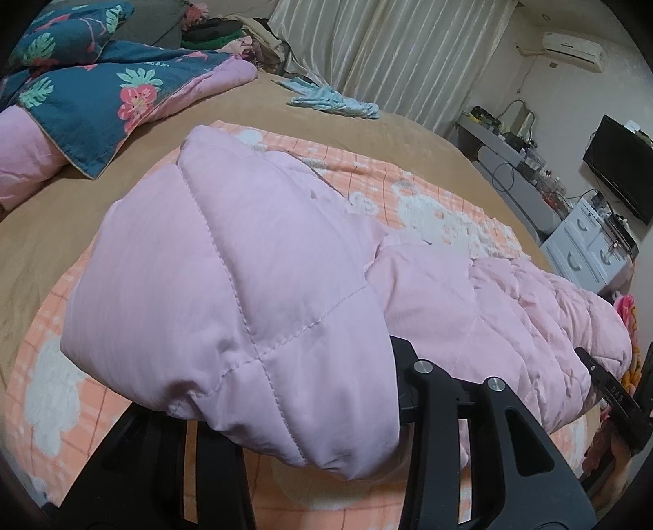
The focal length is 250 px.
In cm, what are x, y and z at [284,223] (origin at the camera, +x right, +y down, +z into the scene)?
(-1.2, -1.0, 7.2)

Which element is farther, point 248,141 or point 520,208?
point 520,208

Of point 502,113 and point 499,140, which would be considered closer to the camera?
point 499,140

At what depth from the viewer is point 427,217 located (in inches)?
21.53

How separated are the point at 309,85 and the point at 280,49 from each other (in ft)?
3.443

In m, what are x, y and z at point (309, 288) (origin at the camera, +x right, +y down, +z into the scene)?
(-0.004, 0.008, 0.067)

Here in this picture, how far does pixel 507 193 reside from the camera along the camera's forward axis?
1.585 m

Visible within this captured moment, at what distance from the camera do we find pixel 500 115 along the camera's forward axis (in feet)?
6.992

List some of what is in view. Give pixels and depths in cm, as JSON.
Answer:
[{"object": "orange checked blanket", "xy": [429, 196], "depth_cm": 61.0}, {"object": "pink quilted jacket", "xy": [253, 285], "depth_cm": 6.0}]

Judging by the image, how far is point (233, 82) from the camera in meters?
0.859

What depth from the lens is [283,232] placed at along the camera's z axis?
0.230 ft

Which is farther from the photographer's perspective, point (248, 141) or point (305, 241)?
point (248, 141)

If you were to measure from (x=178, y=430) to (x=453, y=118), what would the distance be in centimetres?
321.5

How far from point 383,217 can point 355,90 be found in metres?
2.439

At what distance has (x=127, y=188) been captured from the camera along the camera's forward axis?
1.073 ft

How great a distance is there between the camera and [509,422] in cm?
5.1

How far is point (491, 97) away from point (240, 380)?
3.478 metres

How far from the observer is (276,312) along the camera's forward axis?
6.1 cm
